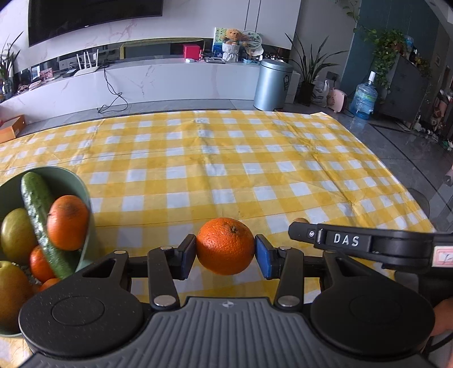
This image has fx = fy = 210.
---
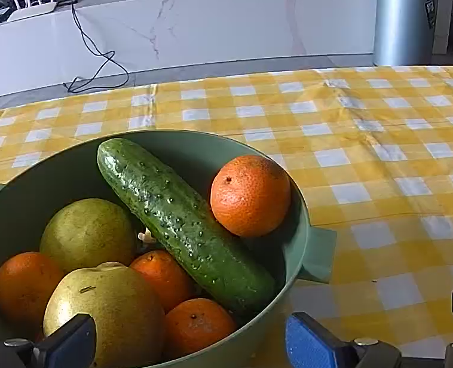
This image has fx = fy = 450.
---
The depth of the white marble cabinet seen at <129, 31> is 162.7 cm.
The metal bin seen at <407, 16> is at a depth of 149.1 cm.
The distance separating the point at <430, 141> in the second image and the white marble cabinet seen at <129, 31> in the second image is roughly 142.7 cm.
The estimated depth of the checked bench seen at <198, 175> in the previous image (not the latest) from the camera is 31.6 cm.
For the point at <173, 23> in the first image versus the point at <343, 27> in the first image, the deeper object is the point at <343, 27> in the first image.
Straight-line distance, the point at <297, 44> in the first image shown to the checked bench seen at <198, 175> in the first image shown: 199.6 cm.
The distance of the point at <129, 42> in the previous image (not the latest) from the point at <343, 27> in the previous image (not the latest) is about 210.3 cm.
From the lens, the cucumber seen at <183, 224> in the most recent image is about 25.8 cm away.
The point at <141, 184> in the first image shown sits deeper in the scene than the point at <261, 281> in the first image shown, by 8.1 cm.
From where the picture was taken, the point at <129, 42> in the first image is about 129.1 cm away.
